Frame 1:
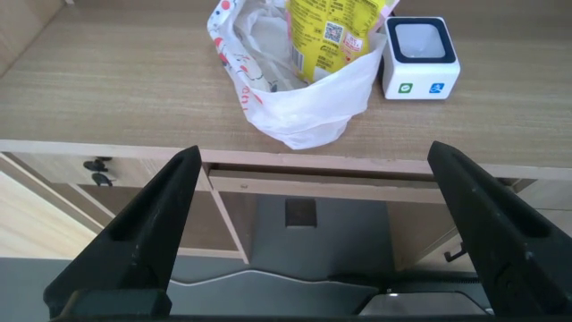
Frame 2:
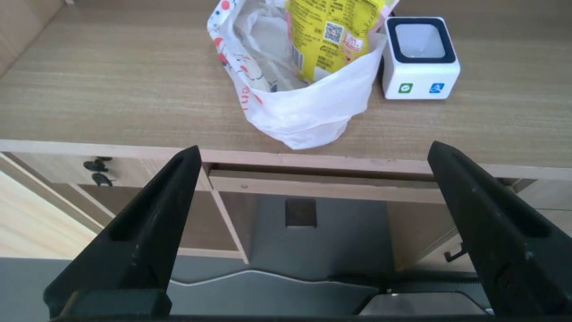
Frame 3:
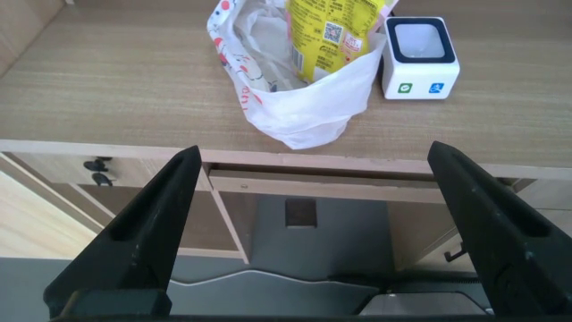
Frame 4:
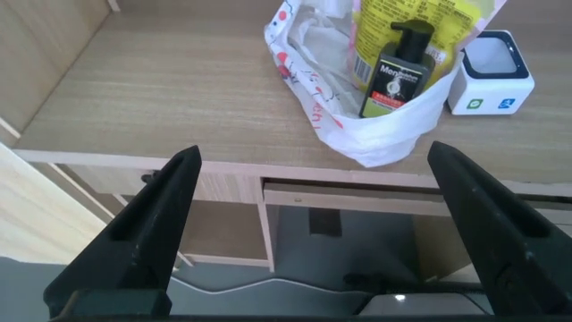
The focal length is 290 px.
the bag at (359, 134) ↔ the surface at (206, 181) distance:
10 inches.
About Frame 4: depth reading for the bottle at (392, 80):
14 inches.
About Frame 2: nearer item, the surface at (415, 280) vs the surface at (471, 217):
The surface at (471, 217).
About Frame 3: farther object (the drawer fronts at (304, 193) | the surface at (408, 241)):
The surface at (408, 241).
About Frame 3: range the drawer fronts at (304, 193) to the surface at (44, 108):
16 inches.
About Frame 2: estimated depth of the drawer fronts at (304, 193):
20 inches.
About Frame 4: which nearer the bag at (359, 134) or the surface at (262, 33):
The bag at (359, 134).
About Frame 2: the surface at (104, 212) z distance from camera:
28 inches.
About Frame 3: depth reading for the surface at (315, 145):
15 inches.
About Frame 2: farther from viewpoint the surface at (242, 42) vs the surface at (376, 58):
The surface at (242, 42).
